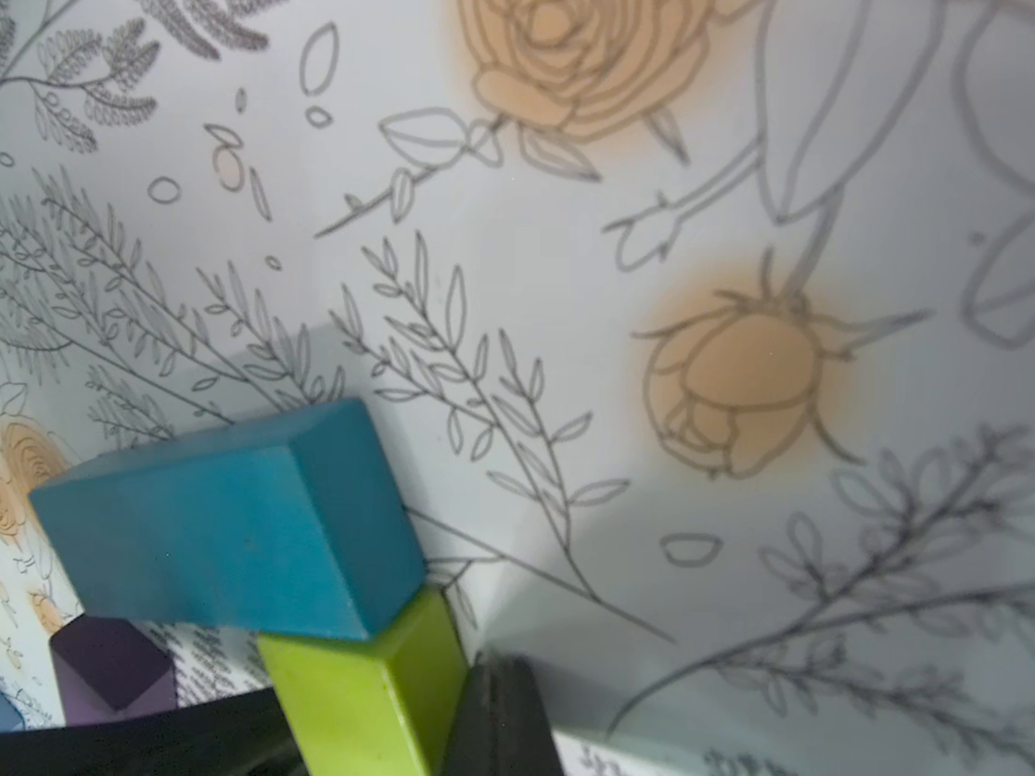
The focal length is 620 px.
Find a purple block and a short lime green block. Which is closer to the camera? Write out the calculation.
Purple block: pixel (112, 671), depth ≈ 15.2 cm
Short lime green block: pixel (372, 694), depth ≈ 9.0 cm
Compare the depths: 9.0 < 15.2
Closer: short lime green block
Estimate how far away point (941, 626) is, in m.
0.062
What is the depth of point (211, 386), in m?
0.111
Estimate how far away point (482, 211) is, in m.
0.073
